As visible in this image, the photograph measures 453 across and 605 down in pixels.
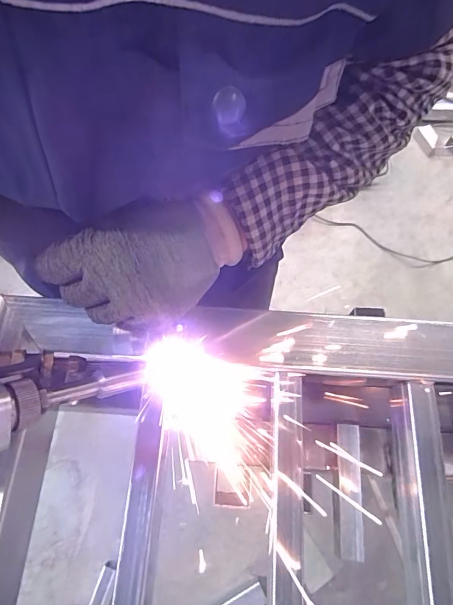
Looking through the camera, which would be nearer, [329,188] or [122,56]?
[122,56]

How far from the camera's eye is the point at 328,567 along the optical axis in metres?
1.028

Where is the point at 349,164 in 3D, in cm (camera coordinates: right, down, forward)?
(9.6, -10.7, 28.8)

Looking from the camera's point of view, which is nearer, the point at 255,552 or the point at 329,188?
the point at 329,188

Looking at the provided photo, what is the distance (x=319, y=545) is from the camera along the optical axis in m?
1.067

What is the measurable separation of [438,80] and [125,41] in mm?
227

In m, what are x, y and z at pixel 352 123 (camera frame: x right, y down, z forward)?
(0.096, -0.136, 0.281)

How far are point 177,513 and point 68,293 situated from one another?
104.0cm

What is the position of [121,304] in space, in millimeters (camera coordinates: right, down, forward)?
(-71, 2, 251)

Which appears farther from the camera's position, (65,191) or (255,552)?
(255,552)

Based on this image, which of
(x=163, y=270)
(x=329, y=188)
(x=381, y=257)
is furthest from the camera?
(x=381, y=257)

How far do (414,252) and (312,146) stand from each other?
1287mm

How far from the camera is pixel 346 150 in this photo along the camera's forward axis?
11.28 inches

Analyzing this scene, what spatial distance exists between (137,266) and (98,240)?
0.097ft

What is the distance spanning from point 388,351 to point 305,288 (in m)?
1.073

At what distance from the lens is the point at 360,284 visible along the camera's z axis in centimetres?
136.3

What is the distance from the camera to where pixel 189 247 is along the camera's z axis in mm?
255

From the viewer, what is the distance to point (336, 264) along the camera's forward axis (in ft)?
4.515

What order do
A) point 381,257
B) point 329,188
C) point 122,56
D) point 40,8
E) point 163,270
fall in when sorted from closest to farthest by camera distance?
point 40,8 < point 122,56 < point 163,270 < point 329,188 < point 381,257

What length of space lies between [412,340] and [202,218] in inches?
7.54

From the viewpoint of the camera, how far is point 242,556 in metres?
1.012

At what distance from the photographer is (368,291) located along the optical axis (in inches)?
53.72

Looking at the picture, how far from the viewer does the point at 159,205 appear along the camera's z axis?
267 millimetres
